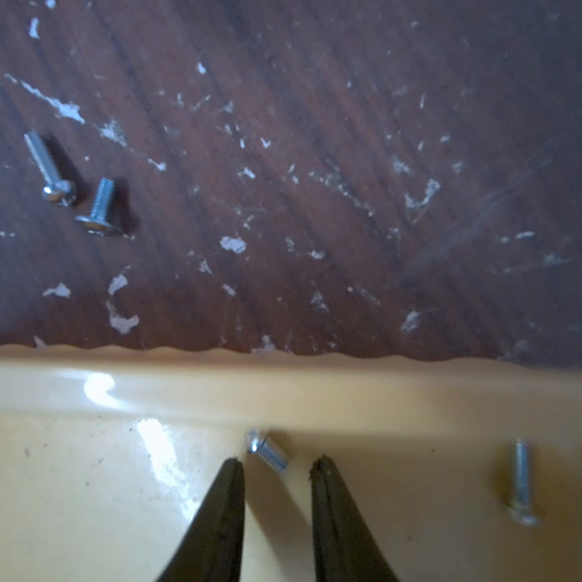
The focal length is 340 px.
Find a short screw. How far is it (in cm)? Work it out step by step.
Pixel: (98, 225)
Opposite edges: (89, 232), (113, 194)
Size in pixels = sqrt((113 - 89)^2 + (232 - 194)^2) = 45 px
Physical size: about 1.3 cm
Depth = focal length * physical size / size in pixels = 340 * 1.3 / 45 = 9.8 cm
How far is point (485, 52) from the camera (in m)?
0.090
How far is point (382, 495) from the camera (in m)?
0.095
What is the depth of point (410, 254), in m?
0.093
